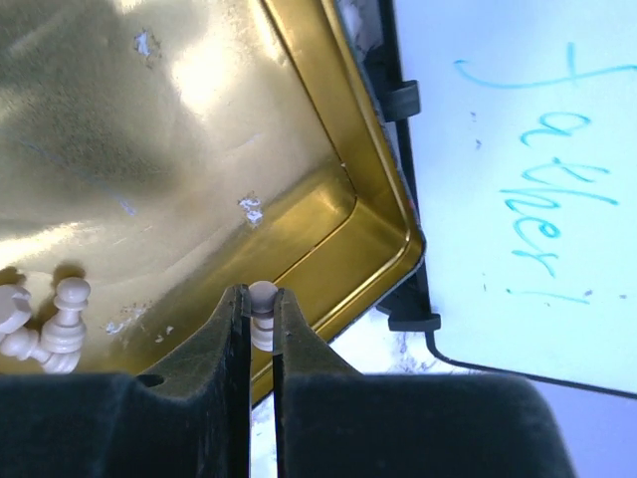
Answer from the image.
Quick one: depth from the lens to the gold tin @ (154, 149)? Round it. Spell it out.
six inches

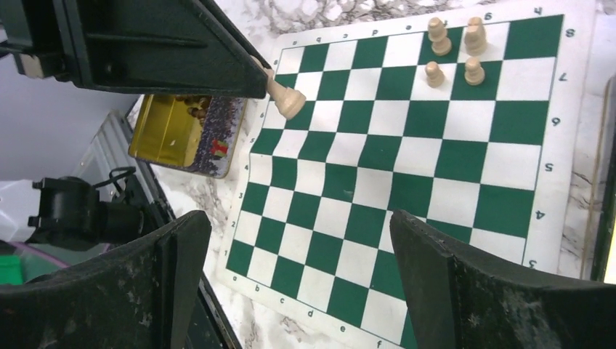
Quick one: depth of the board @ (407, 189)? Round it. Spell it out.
eleven inches

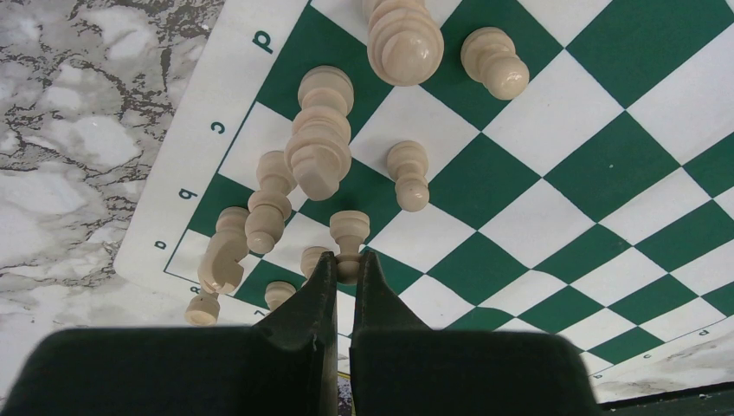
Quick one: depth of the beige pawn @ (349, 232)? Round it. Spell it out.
six inches

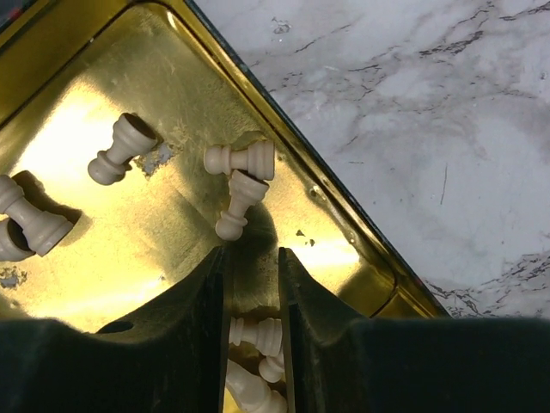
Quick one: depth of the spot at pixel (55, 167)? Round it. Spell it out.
six inches

